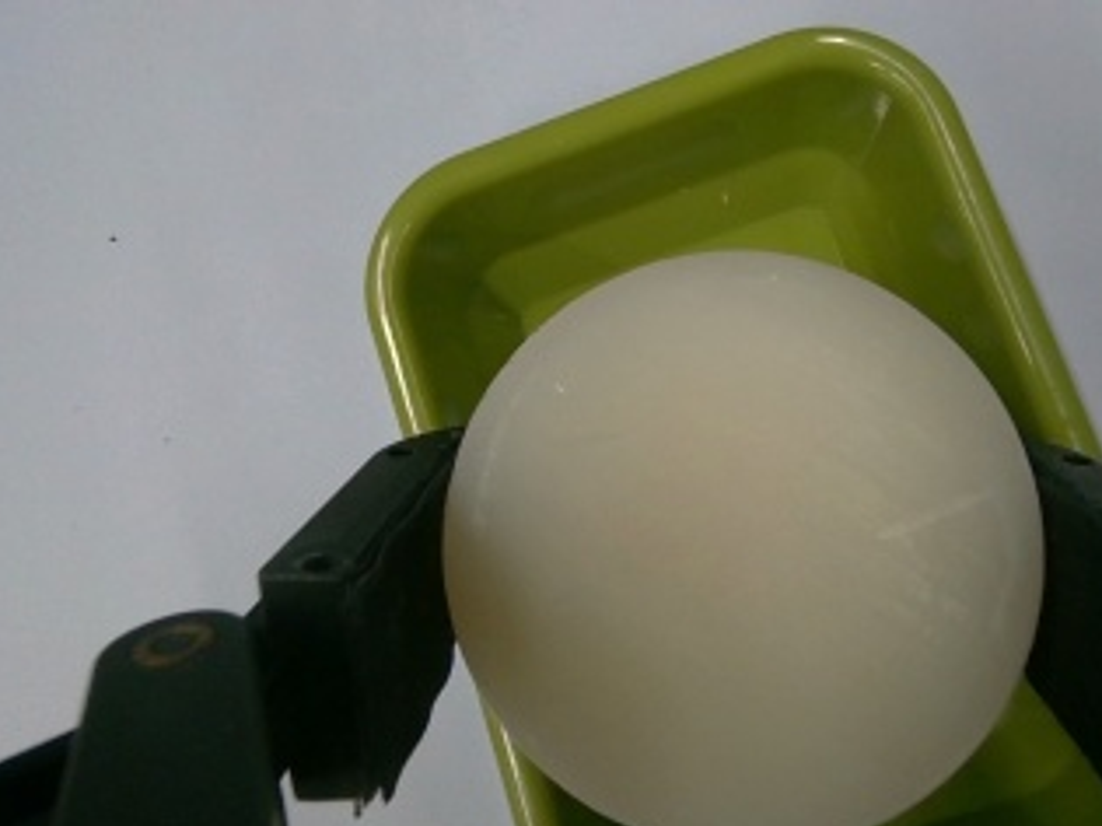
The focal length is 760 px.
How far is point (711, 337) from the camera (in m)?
0.07
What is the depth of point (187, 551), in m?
0.15
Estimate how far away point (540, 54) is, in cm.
15.4
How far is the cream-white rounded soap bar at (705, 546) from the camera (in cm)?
7.5
